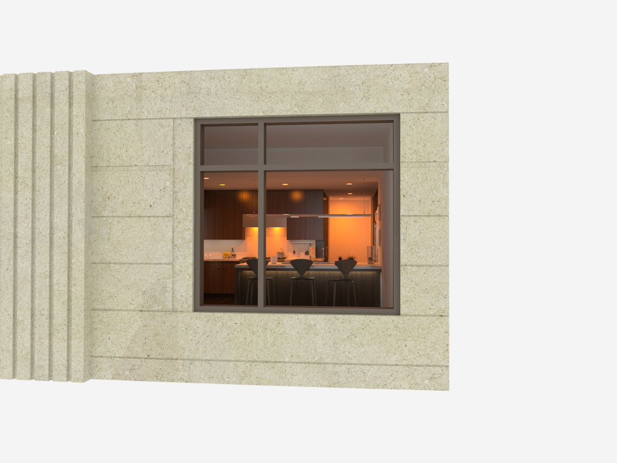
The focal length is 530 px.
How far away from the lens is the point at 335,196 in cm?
1523

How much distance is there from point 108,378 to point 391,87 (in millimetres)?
4573

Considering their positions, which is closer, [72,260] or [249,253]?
[72,260]

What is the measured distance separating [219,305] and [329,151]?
4.10 metres

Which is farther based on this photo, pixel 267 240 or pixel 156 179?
pixel 267 240

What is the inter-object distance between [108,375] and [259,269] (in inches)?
83.9

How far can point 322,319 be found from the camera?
584 cm

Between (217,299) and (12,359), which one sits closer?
(12,359)

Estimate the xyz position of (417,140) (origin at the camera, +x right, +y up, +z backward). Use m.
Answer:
(1.17, 0.98, -5.76)

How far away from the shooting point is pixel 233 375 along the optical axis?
5944mm

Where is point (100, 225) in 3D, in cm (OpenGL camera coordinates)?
(-240, 7, -616)

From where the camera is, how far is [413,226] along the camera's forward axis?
18.9 ft

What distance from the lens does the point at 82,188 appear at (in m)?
6.03

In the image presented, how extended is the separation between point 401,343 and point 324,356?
0.85 meters

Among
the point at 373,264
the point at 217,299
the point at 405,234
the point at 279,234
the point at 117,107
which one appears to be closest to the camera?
the point at 405,234

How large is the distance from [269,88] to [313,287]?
468cm

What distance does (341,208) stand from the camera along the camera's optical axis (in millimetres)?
16626

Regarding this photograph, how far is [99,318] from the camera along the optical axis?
6150 mm

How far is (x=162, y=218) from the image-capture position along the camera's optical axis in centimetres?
606

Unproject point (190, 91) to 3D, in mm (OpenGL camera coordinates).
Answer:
(-1332, 1577, -6040)

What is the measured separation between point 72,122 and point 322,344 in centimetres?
379

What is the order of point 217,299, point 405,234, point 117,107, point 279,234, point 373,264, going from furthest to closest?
1. point 279,234
2. point 217,299
3. point 373,264
4. point 117,107
5. point 405,234

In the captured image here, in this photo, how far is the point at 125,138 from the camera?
6.13 metres
